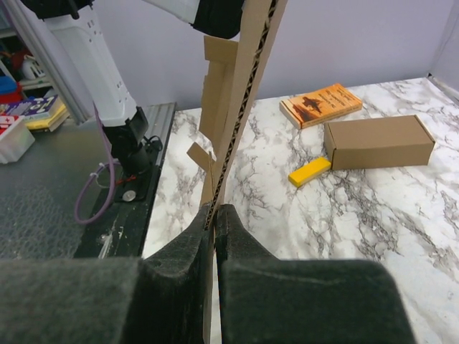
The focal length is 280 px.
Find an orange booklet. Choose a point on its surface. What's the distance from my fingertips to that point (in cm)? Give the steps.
Where the fingertips would meet: at (217, 208), depth ≈ 14.9 cm
Orange booklet: at (306, 110), depth ≈ 69.6 cm
Ahead = object depth − fingertip depth = 69.6 − 14.9 = 54.7 cm
Right of the fingertips ≈ 19.4 cm
Down from the fingertips ≈ -17.3 cm
Straight-line distance = √(ahead² + right² + down²) = √(54.7² + 19.4² + (-17.3)²) = 60.6 cm
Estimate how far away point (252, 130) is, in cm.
70.3
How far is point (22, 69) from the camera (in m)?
2.097
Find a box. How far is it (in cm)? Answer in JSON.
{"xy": [388, 141], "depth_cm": 53.0}
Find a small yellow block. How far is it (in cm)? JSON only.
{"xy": [318, 166], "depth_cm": 56.1}
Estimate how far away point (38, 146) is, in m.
0.800
